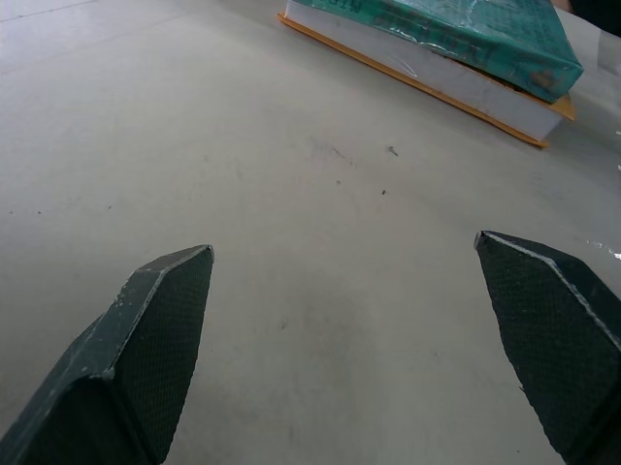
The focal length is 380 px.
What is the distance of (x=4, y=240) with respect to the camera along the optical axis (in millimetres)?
121

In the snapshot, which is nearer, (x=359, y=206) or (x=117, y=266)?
(x=117, y=266)

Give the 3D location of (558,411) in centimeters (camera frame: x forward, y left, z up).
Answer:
(6.9, -4.5, -3.3)

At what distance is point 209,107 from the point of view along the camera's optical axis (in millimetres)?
195

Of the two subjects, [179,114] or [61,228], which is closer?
[61,228]

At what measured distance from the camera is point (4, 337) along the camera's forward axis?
0.103 m

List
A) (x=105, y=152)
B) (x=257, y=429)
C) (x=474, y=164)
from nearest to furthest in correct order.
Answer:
(x=257, y=429) → (x=105, y=152) → (x=474, y=164)

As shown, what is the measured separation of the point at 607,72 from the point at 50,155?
22.69 inches

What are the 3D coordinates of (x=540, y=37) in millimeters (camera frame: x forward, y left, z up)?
(265, -162, 139)

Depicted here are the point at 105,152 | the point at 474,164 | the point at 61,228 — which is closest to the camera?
the point at 61,228

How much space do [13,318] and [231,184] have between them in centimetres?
9.0

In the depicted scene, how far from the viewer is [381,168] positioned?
8.06 inches

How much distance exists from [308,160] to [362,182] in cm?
2.9

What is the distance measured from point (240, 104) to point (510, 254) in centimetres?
16.3

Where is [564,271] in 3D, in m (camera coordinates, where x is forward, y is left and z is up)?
(0.070, -0.047, -0.007)

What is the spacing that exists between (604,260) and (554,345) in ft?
0.603

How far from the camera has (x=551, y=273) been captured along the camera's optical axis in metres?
0.071

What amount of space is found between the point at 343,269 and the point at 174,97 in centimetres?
12.3

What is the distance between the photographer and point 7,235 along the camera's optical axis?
0.402 ft

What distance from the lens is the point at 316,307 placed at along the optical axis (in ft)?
0.454

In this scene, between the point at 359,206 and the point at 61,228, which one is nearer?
the point at 61,228

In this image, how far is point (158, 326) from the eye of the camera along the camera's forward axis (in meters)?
0.069

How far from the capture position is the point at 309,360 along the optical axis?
125mm
